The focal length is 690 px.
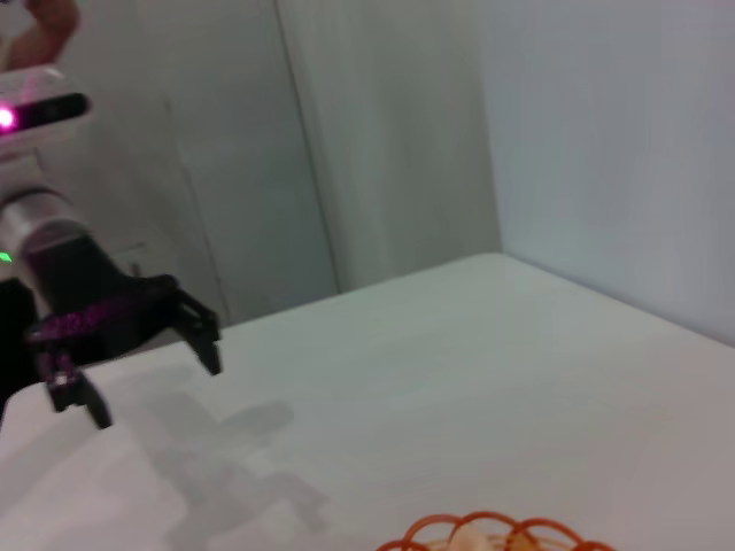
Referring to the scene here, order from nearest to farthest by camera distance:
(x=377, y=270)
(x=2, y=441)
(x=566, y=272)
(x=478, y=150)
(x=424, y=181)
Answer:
(x=2, y=441)
(x=566, y=272)
(x=478, y=150)
(x=424, y=181)
(x=377, y=270)

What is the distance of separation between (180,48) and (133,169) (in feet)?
1.24

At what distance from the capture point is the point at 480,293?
31.37 inches

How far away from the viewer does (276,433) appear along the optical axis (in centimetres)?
57.3

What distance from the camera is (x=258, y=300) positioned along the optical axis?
2.36 m

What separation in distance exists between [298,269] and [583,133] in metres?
1.74

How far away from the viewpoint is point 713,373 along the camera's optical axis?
566mm

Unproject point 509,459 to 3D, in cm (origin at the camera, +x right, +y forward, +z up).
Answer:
(9.5, 49.4, -12.9)

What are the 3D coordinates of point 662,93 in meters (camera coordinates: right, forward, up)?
(0.251, 0.614, 0.161)

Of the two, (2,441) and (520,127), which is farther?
(520,127)

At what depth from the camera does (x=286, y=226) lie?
233.7 cm

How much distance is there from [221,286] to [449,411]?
181.6 cm

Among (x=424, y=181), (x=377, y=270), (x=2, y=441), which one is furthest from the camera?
(x=377, y=270)

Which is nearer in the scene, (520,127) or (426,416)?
(426,416)

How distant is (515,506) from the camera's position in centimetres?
44.7

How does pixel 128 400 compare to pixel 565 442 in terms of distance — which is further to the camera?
pixel 128 400

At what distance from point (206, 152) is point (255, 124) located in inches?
6.99

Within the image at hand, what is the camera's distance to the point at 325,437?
0.55m

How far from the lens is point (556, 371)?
605 mm

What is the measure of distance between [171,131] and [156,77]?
15.8cm

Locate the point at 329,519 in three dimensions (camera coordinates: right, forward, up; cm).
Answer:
(-3.0, 46.0, -15.9)

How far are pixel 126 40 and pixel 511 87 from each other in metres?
1.50

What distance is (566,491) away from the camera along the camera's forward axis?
0.46 meters
